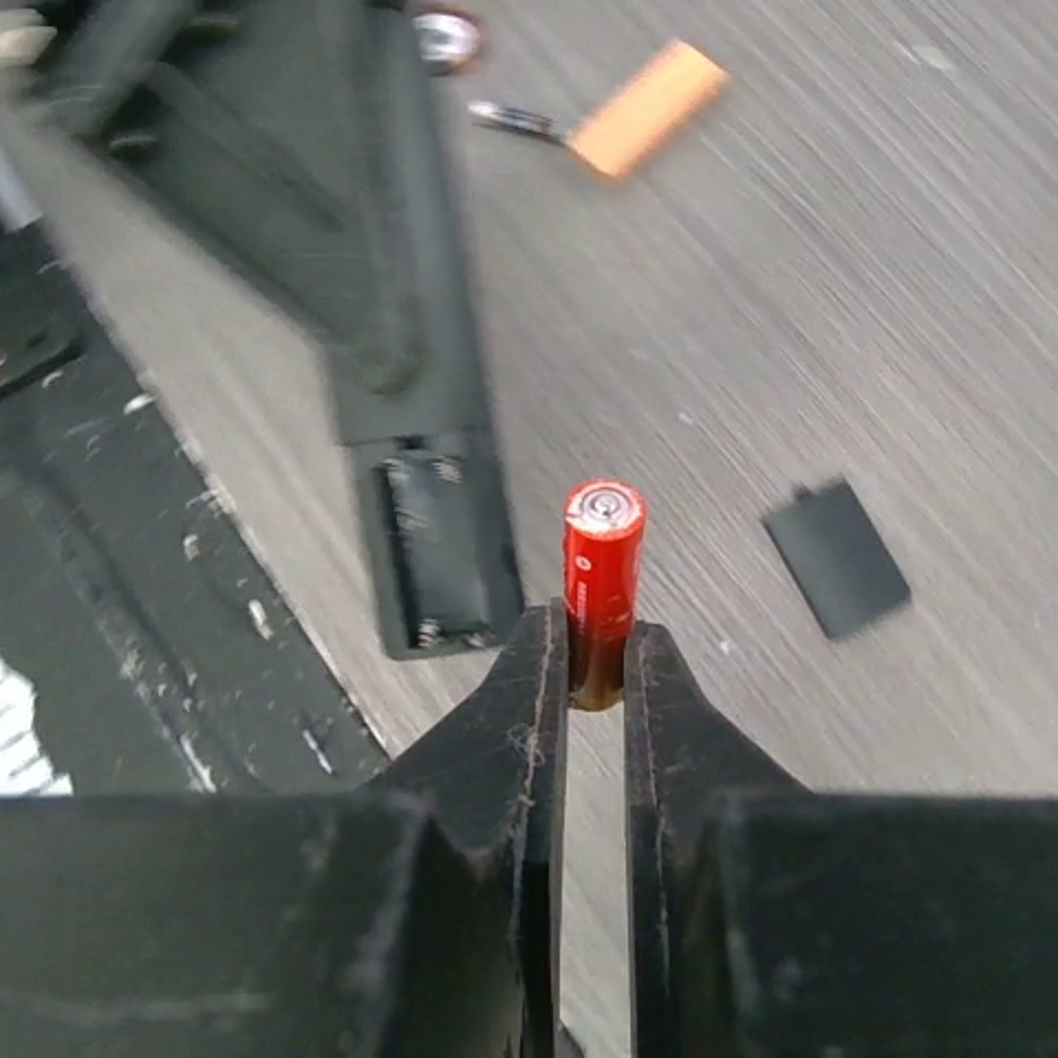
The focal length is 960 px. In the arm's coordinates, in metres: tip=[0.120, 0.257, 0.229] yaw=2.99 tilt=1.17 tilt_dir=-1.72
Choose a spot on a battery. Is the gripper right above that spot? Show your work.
Battery: pixel (602, 541)
Going straight down, the gripper lands at: (598, 640)
Error right in the picture: about 0.001 m
Error up in the picture: about 0.006 m
Picture right, in the arm's axes = (cos(yaw), sin(yaw)) = (cos(2.99), sin(2.99)) = (-0.989, 0.151)
Picture up, in the arm's axes = (-sin(yaw), cos(yaw)) = (-0.151, -0.989)
Move = error right * picture right + error up * picture up = 0.001 * (-0.989, 0.151) + 0.006 * (-0.151, -0.989) = (-0.002, -0.006) m
New position = tip + move = (0.120, 0.257) + (-0.002, -0.006) = (0.118, 0.251) m
Distance to move = sqrt((-0.002)^2 + (-0.006)^2) = 0.006 m
Lined up (within 0.02 m)? 0.006 < 0.02, so yes
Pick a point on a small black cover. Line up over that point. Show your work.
Small black cover: pixel (823, 534)
Going straight down, the gripper lands at: (598, 640)
Error right in the picture: about 0.080 m
Error up in the picture: about 0.080 m
Picture right, in the arm's axes = (cos(yaw), sin(yaw)) = (cos(2.99), sin(2.99)) = (-0.989, 0.151)
Picture up, in the arm's axes = (-sin(yaw), cos(yaw)) = (-0.151, -0.989)
Move = error right * picture right + error up * picture up = 0.080 * (-0.989, 0.151) + 0.080 * (-0.151, -0.989) = (-0.091, -0.067) m
New position = tip + move = (0.120, 0.257) + (-0.091, -0.067) = (0.029, 0.190) m
Distance to move = sqrt((-0.091)^2 + (-0.067)^2) = 0.113 m
Already lined up (within 0.02 m)? 0.113 >= 0.02, so no
